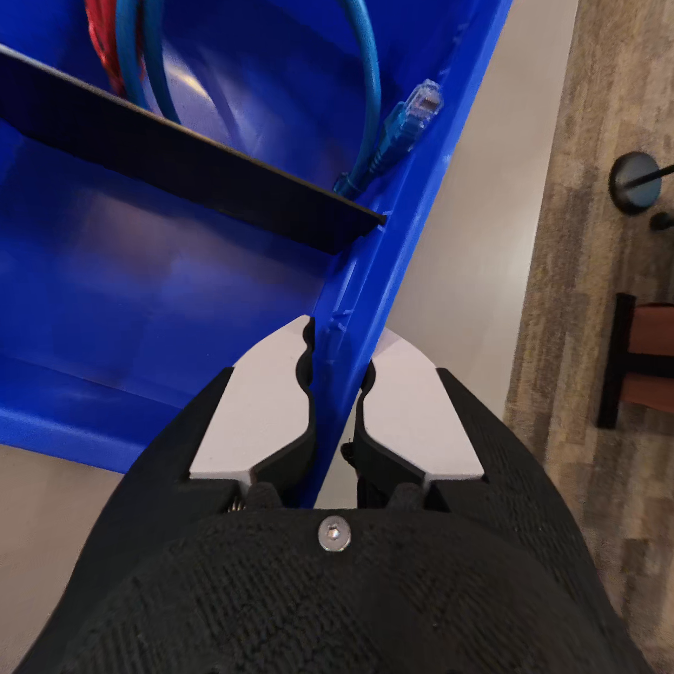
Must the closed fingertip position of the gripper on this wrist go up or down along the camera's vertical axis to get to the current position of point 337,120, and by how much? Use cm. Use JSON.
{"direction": "up", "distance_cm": 13.9}

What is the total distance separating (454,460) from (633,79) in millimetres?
1915

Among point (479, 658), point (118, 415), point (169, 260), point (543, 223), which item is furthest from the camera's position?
point (543, 223)

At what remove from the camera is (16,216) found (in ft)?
0.510

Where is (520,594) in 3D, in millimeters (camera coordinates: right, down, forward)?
(28, 39, 43)

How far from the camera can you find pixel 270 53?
18.1cm

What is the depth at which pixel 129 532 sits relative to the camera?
2.11 inches

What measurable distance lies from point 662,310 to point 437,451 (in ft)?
5.187

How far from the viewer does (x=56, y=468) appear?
167 millimetres

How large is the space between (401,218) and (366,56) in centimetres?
6.7

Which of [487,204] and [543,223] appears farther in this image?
[543,223]

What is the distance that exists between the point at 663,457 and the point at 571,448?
537 mm

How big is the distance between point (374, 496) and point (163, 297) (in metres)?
0.167

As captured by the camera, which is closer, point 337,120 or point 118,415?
point 118,415

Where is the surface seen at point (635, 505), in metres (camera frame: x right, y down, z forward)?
(1.327, 0.749, 1.256)

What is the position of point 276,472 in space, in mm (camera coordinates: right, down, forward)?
(-14, 32, 68)

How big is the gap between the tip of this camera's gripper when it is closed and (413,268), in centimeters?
9.7

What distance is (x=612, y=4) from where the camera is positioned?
110.3 cm

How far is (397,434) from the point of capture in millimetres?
72

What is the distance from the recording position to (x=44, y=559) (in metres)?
0.168

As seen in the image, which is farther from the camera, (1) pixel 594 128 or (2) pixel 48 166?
(1) pixel 594 128

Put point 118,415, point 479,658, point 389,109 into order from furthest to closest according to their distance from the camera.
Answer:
point 389,109 → point 118,415 → point 479,658

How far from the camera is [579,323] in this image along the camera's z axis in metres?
1.138

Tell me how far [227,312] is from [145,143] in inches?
3.61

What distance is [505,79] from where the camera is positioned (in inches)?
8.64

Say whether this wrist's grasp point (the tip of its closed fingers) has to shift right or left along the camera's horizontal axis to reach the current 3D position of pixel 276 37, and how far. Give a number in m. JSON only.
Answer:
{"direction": "left", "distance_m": 0.038}

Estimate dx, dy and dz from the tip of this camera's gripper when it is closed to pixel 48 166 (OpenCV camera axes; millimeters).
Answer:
(-160, -87, 13)
